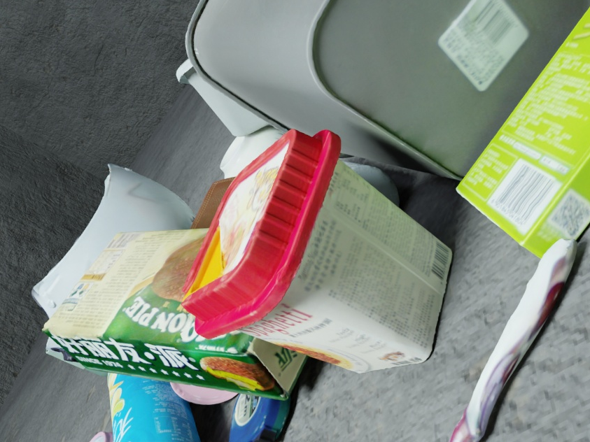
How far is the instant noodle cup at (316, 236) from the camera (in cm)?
37.7
